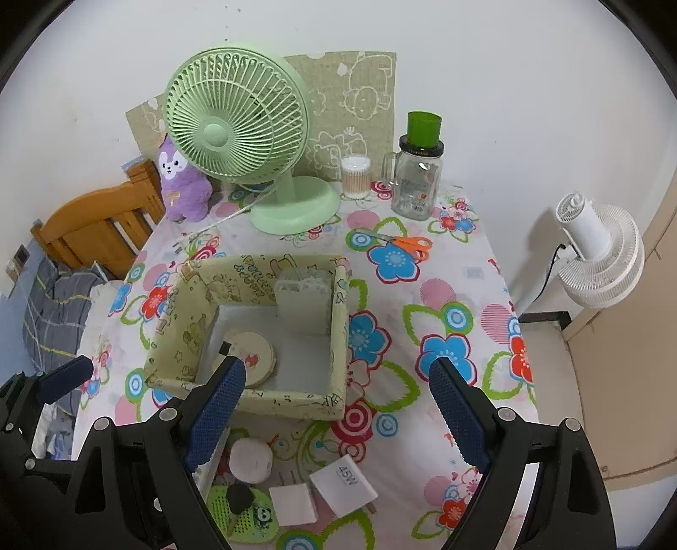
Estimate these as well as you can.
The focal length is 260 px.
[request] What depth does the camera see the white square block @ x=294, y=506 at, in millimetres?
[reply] 187 millimetres
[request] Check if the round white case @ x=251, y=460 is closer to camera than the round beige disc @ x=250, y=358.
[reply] yes
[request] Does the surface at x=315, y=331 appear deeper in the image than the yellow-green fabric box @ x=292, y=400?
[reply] yes
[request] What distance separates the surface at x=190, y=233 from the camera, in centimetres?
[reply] 47.5 centimetres
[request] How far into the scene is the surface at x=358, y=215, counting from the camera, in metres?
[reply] 0.456 metres
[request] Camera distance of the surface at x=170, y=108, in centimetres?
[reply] 23.1 centimetres
